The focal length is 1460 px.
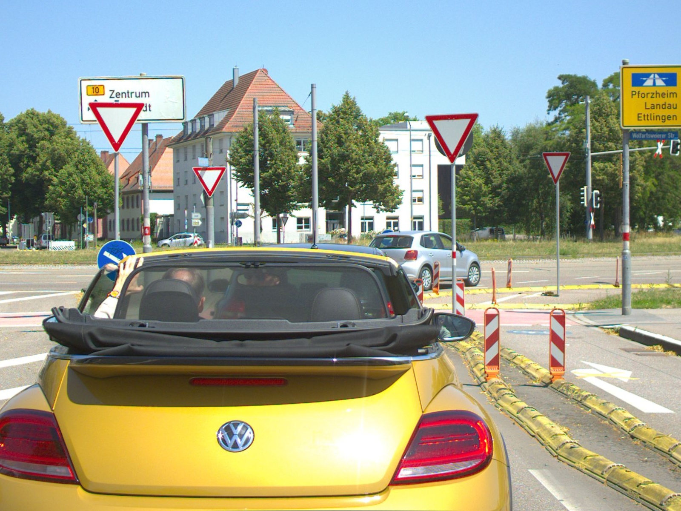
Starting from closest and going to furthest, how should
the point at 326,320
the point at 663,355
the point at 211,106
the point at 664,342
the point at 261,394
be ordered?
the point at 261,394
the point at 326,320
the point at 663,355
the point at 664,342
the point at 211,106

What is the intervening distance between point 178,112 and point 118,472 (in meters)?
21.5

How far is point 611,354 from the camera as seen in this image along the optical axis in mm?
18522

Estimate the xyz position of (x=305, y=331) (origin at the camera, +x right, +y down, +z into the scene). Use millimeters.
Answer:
(-136, 295, 5712)

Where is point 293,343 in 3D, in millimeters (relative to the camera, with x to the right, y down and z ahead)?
(-158, 290, 4835)

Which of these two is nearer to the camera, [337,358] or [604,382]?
[337,358]

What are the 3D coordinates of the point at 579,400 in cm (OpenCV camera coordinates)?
(218, 131, 1332)

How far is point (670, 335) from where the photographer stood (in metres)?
20.1

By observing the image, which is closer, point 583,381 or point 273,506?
point 273,506

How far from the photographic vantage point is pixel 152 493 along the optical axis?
4322 mm

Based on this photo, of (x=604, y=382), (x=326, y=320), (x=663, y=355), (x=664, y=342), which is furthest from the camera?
(x=664, y=342)

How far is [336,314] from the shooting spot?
5.73 metres

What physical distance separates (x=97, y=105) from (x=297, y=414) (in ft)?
70.0

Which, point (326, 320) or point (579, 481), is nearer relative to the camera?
point (326, 320)

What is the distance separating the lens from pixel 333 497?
433cm

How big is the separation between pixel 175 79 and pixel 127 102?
14.3 ft

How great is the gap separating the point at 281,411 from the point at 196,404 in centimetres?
27

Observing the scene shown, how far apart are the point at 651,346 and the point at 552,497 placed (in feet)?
39.0

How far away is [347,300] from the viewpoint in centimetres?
573

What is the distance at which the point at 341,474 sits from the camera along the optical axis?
14.2 feet

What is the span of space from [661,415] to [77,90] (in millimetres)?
15155

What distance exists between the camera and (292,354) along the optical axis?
4.79 m

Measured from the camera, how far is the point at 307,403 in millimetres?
4525
